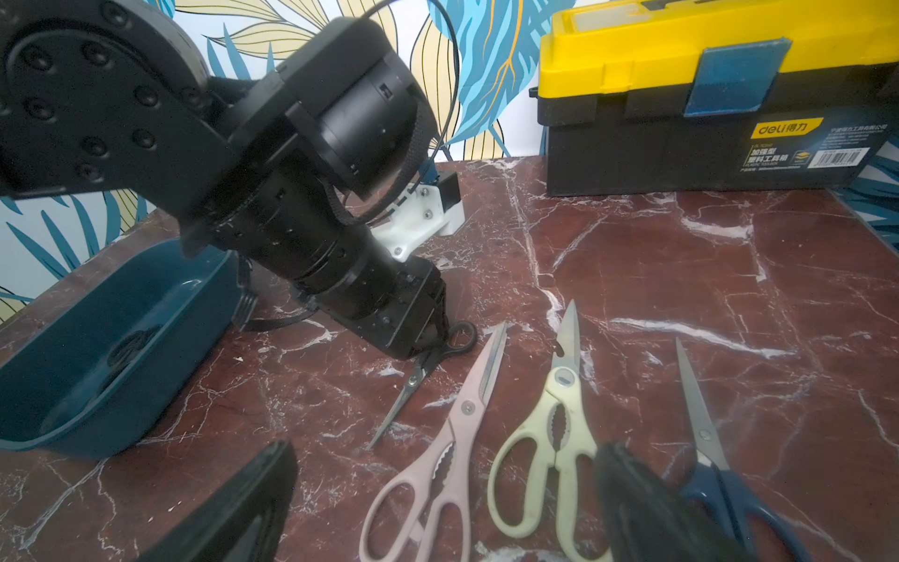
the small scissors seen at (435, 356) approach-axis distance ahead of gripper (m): 0.18
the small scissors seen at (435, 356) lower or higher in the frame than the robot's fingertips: higher
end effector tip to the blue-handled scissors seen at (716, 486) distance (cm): 21
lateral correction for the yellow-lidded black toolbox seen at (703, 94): right
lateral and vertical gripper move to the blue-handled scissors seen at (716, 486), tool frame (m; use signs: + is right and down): (0.17, 0.11)
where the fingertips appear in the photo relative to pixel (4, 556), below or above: above
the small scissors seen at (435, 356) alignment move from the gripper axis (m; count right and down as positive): (-0.01, 0.11)
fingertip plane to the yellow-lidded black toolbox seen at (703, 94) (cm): 30
